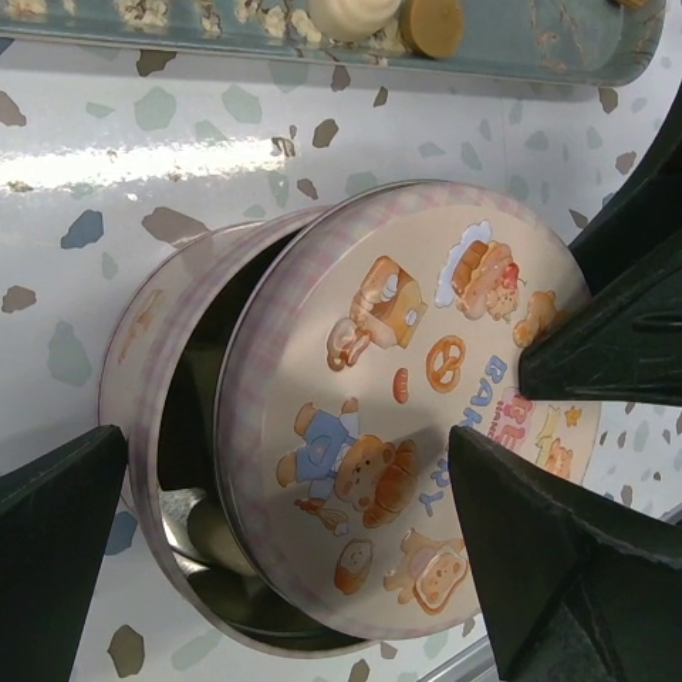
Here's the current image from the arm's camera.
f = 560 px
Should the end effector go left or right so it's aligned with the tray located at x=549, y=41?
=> Right, as far as I can tell.
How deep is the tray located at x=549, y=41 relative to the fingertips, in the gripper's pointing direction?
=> 207 millimeters in the pointing direction.
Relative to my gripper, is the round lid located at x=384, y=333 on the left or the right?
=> Confirmed: right.
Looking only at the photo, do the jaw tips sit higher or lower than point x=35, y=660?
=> In the photo, the jaw tips appear higher than point x=35, y=660.
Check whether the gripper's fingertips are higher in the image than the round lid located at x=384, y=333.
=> No.
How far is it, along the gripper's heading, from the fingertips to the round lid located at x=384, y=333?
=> Estimated 16 millimeters.
